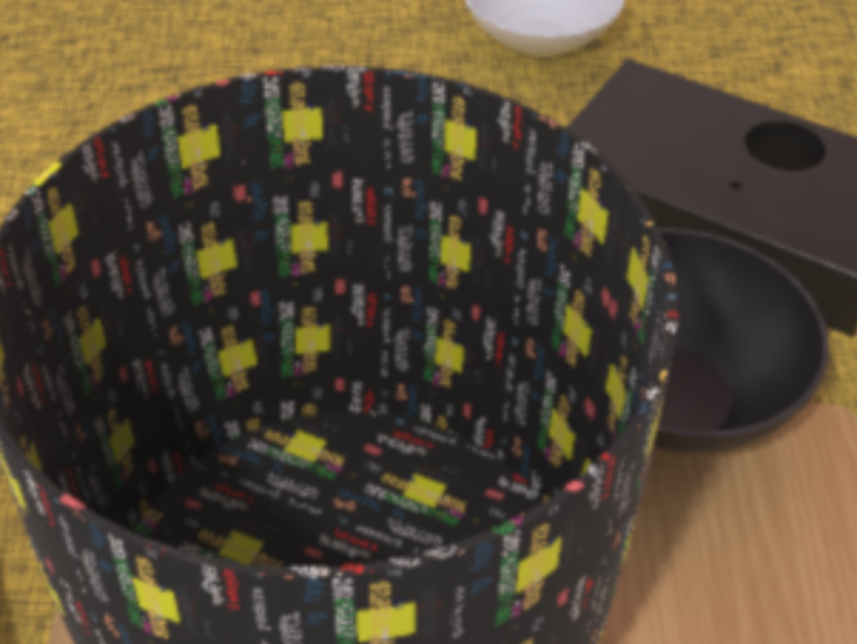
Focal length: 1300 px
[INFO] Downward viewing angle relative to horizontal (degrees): 47
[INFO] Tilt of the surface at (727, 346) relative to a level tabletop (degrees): 43
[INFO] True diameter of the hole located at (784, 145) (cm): 4.2
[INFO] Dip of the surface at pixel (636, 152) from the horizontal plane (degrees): 0
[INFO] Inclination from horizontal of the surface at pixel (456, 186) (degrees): 90
